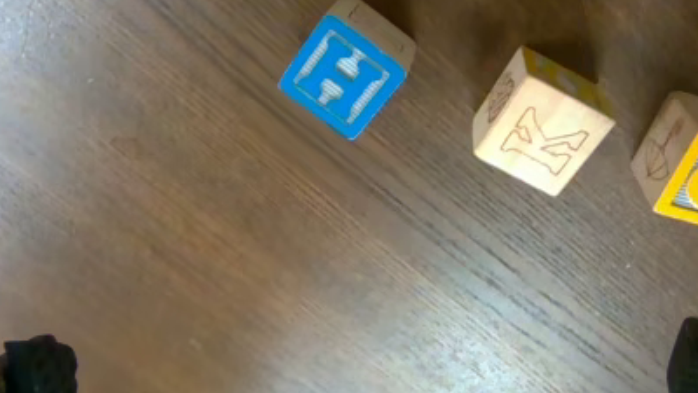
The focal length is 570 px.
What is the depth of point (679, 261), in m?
0.213
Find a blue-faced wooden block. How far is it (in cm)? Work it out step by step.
Location: (348, 72)
Edges: (315, 114), (385, 20)
Size in the image = √((385 - 315)² + (114 - 20)²) = 117 px
Actual size ≈ 3.8 cm
Distance = focal length × actual size / size in the image = 570 × 3.8 / 117 = 18.5 cm
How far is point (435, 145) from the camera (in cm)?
21.0
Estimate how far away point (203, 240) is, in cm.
25.3
